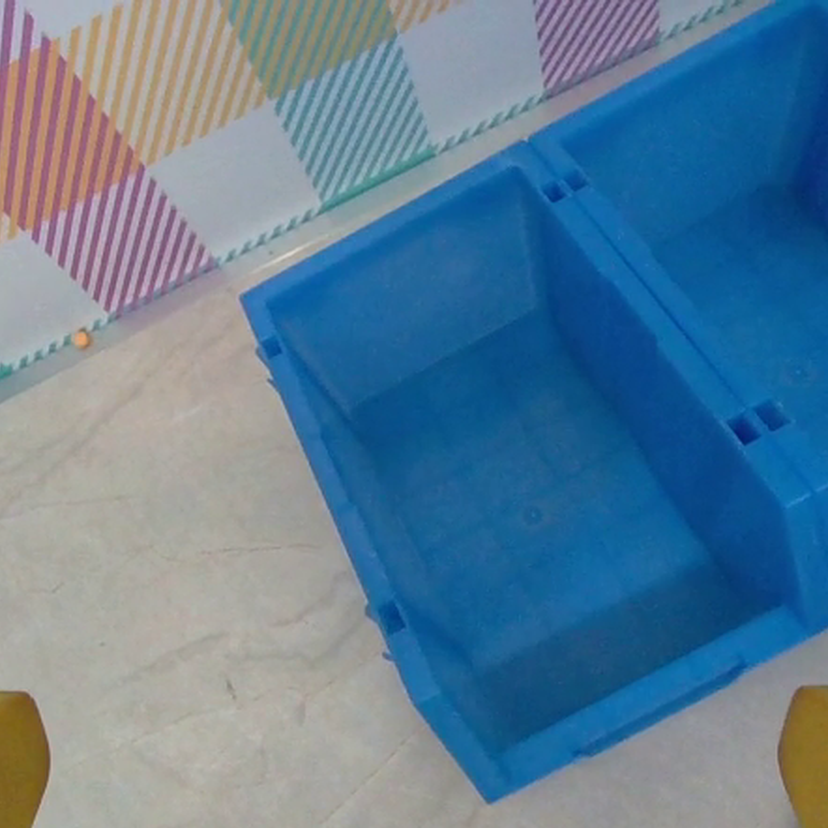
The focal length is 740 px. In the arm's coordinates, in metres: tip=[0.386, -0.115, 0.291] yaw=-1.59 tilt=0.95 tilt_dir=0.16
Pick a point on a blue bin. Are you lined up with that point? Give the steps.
Blue bin: pixel (800, 182)
Where the gripper would land, going straight down: (557, 800)
Gap right in the picture ≈ 0.165 m
Gap up in the picture ≈ 0.301 m
Picture right, in the arm's axes = (cos(yaw), sin(yaw)) = (cos(-1.59), sin(-1.59)) = (-0.019, -1.000)
Picture up, in the arm's axes = (-sin(yaw), cos(yaw)) = (1.000, -0.019)
Move = gap right * picture right + gap up * picture up = 0.165 * (-0.019, -1.000) + 0.301 * (1.000, -0.019) = (0.298, -0.171) m
New position = tip + move = (0.386, -0.115) + (0.298, -0.171) = (0.684, -0.286) m
Distance to move = sqrt(0.298^2 + (-0.171)^2) = 0.344 m
Lined up (within 0.02 m)? 0.344 >= 0.02, so no
